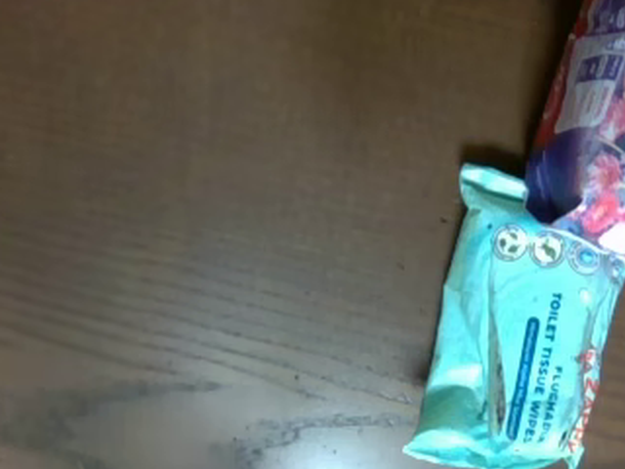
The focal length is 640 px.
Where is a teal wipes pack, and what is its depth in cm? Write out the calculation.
Location: (534, 284)
Endpoints: (443, 312), (603, 345)
Apparent span = sqrt((603 - 443)^2 + (345 - 312)^2) = 163 px
Actual span ≈ 6.5 cm
Distance = focal length * actual span / apparent span = 640 * 6.5 / 163 = 25.5 cm
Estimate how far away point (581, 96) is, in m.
0.210
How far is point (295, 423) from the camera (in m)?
0.290
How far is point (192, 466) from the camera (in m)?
0.293
